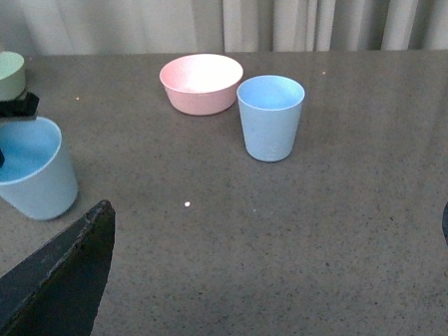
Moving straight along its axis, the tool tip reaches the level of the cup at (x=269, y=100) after 36.7 cm.
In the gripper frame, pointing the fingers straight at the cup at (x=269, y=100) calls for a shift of 2.2 cm to the right and 15.7 cm down.
